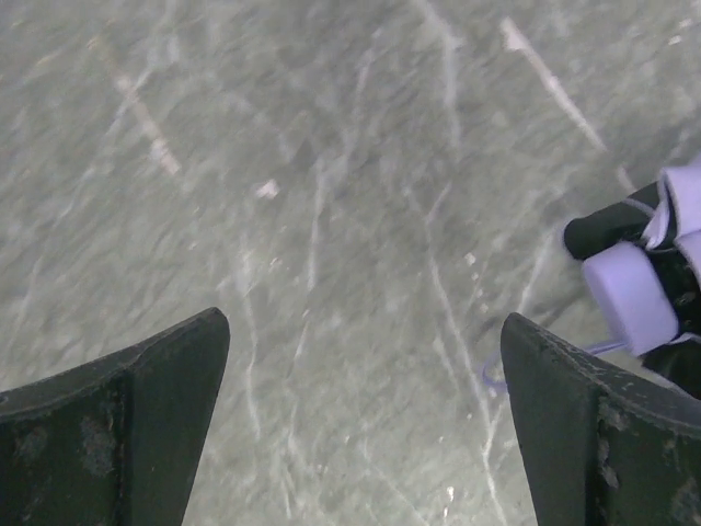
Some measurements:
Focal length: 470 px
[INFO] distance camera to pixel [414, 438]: 29 centimetres.
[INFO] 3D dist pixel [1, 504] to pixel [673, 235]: 23 centimetres.
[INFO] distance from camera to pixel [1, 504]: 7 centimetres.
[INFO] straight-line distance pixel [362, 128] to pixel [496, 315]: 14 centimetres.
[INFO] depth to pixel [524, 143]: 28 centimetres.
